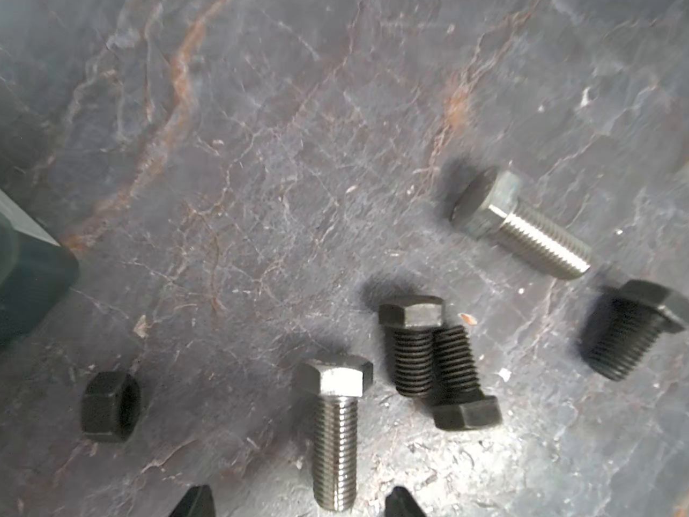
**Question:** Would a small leftward shift of the gripper, as seen by the wrist camera, take it toward or away from the silver screw seen at <493, 213>?
**Answer:** Away from.

**Question:** If this camera image were flipped horizontally once, which side of the silver bolt seen at <336, 378> would the silver screw seen at <493, 213> be on: left or right?
**Answer:** Left.

